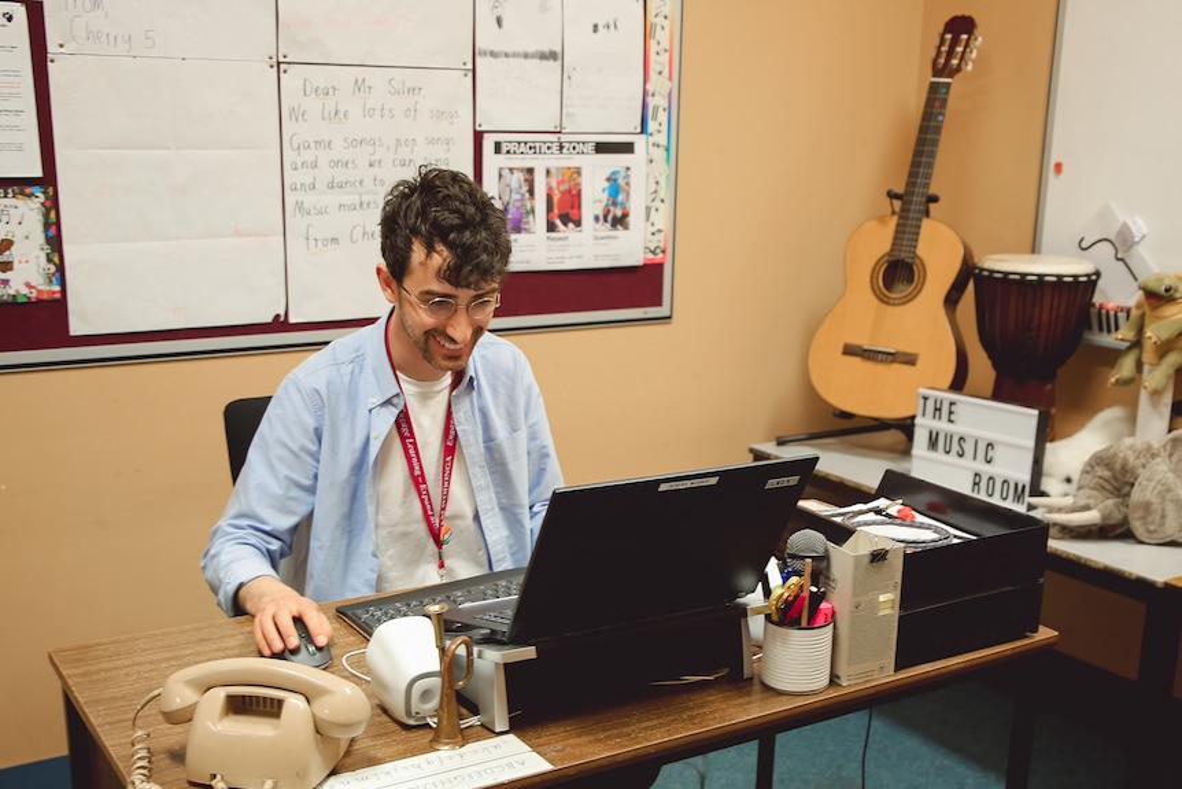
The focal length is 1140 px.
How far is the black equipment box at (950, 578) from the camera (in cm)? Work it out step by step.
Edge pixels: (902, 472), (902, 669)
Physical span parallel to the image plane ≈ 29.5 cm
Span in pixels = 669 − 472 = 197 px
Depth = focal length × physical span / span in pixels = 1140 × 29.5 / 197 = 170.7 cm
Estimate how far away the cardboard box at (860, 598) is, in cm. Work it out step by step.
Edge pixels: (862, 529), (852, 685)
Physical span parallel to the image plane ≈ 21.3 cm
Span in pixels = √((862 − 852)² + (685 − 529)²) = 156 px
Depth = focal length × physical span / span in pixels = 1140 × 21.3 / 156 = 155.7 cm
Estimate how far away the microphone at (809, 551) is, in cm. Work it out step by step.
Edge pixels: (784, 550), (828, 550)
Physical span parallel to the image plane ≈ 6.0 cm
Span in pixels = 828 − 784 = 44 px
Depth = focal length × physical span / span in pixels = 1140 × 6.0 / 44 = 155.5 cm
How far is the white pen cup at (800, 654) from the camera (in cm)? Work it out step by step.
Edge pixels: (760, 658), (832, 658)
Physical span parallel to the image plane ≈ 9.6 cm
Span in pixels = 832 − 760 = 72 px
Depth = focal length × physical span / span in pixels = 1140 × 9.6 / 72 = 152.0 cm
